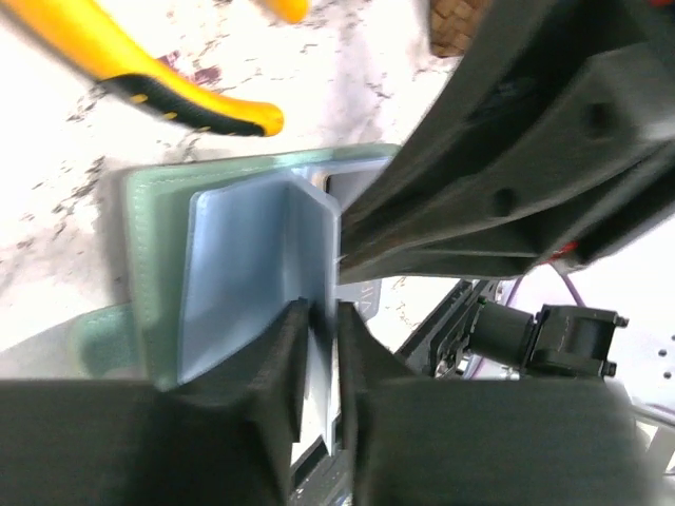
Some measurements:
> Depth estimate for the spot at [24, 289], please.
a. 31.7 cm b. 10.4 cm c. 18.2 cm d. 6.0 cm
b
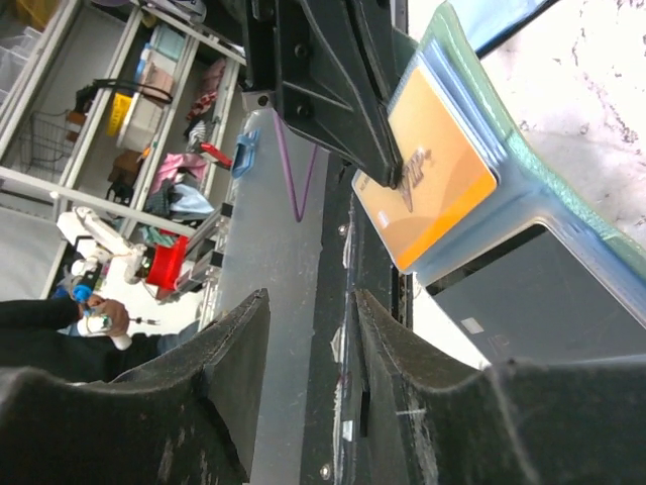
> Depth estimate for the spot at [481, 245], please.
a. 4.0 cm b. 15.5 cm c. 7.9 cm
b
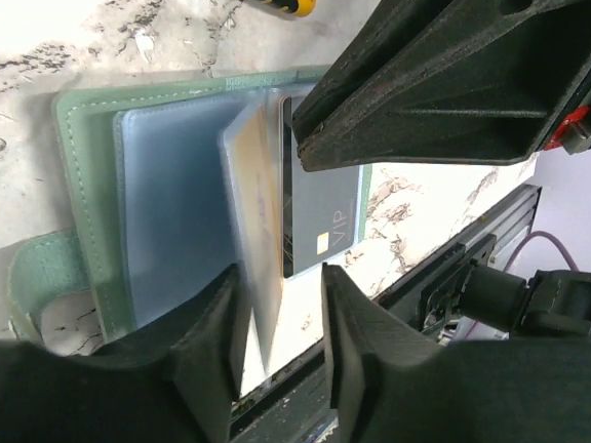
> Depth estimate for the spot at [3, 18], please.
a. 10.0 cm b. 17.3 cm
a
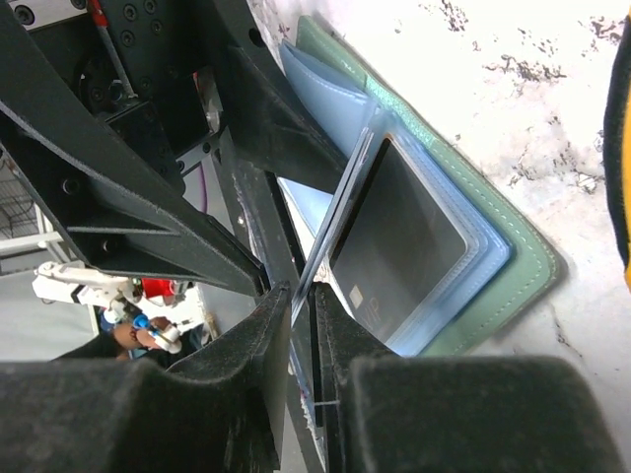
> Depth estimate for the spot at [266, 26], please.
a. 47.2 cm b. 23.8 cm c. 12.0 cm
b
